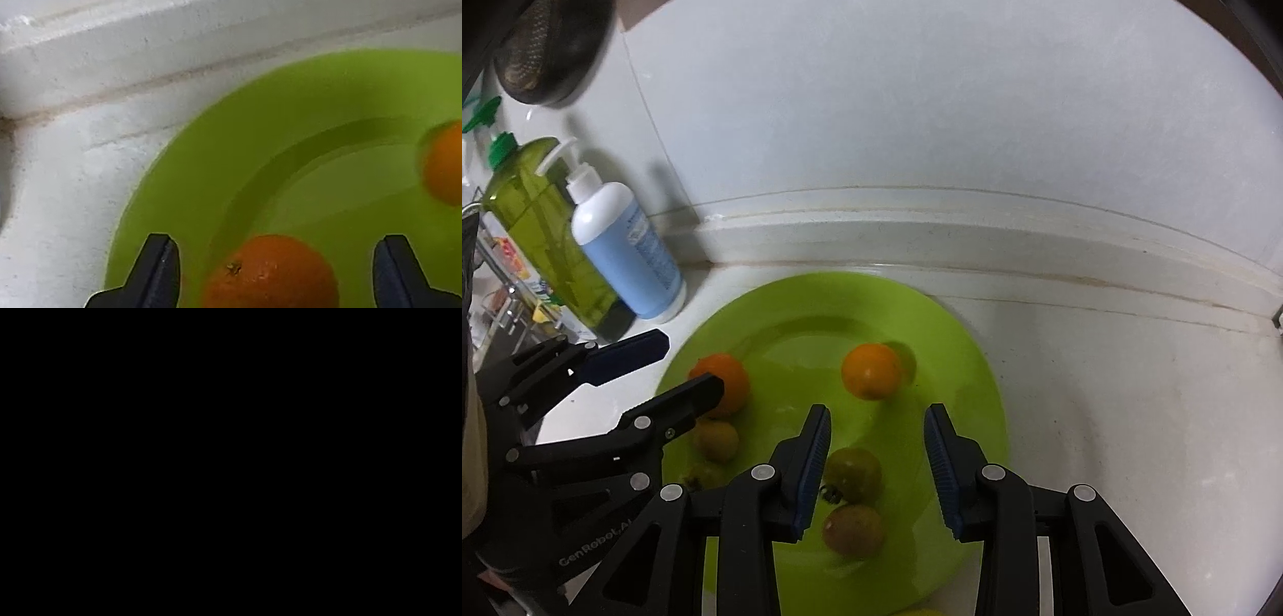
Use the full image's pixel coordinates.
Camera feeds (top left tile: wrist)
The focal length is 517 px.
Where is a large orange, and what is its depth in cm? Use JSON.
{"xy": [268, 299], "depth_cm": 13.7}
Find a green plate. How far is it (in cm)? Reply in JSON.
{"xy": [198, 202], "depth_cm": 18.8}
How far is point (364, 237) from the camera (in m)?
0.19
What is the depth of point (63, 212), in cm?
20.3
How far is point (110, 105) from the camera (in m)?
0.24
